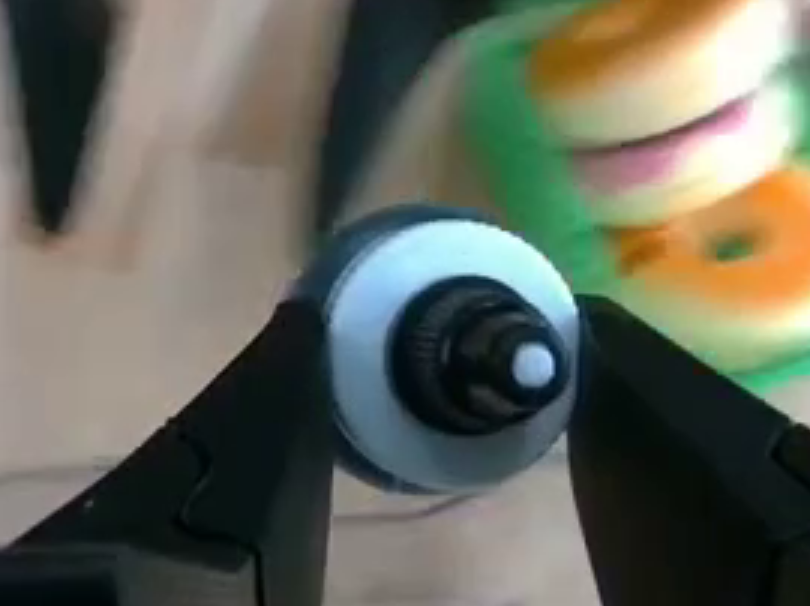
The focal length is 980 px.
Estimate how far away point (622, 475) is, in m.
0.082
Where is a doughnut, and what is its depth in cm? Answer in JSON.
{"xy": [697, 133], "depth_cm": 29.7}
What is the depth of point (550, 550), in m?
0.294
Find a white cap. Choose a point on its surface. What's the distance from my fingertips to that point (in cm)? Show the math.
Where the fingertips would meet: pixel (470, 353), depth ≈ 10.9 cm
White cap: pixel (442, 352), depth ≈ 9.5 cm
Ahead = object depth − fingertip depth = 9.5 − 10.9 = -1.4 cm
Right of the fingertips ≈ -0.4 cm
Down from the fingertips ≈ -0.2 cm
Straight-line distance = √(ahead² + right² + down²) = √((-1.4)² + (-0.4)² + (-0.2)²) = 1.5 cm
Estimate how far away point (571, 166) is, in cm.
30.8
